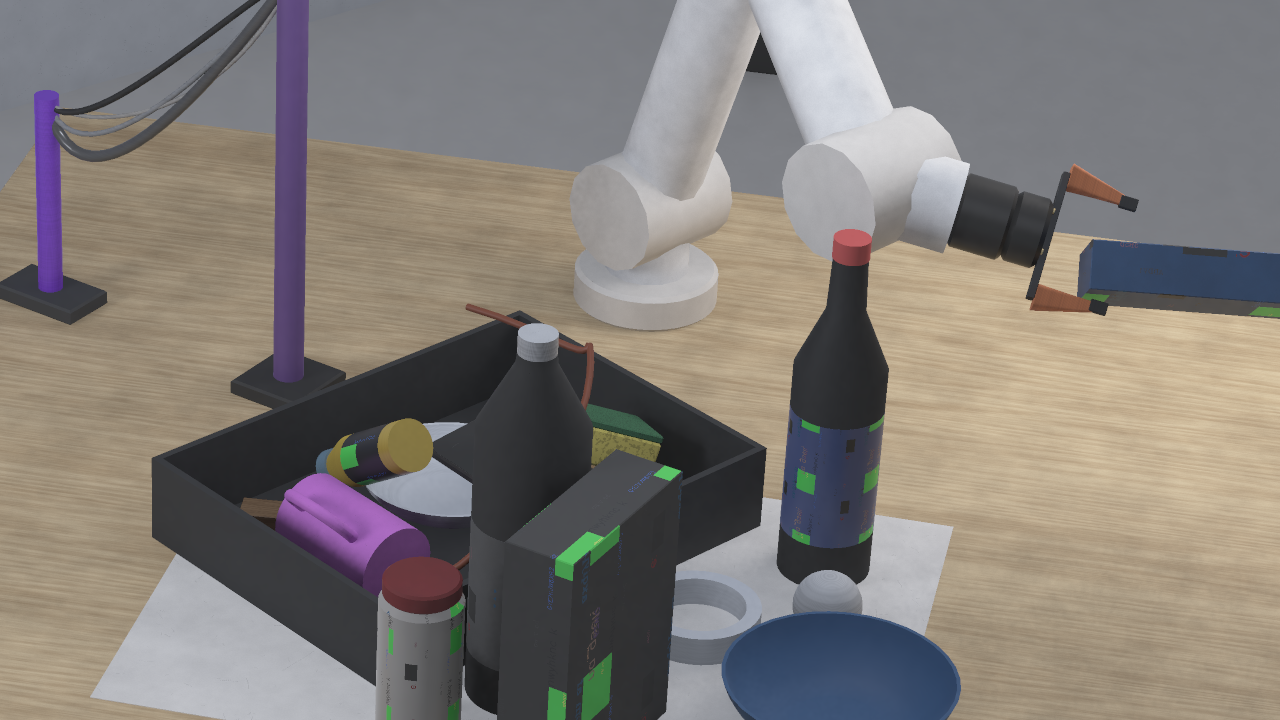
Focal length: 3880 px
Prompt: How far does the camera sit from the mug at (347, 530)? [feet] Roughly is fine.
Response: ~10 ft

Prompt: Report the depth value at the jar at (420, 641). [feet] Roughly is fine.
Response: ~9 ft

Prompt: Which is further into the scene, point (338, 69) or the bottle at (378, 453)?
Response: Point (338, 69)

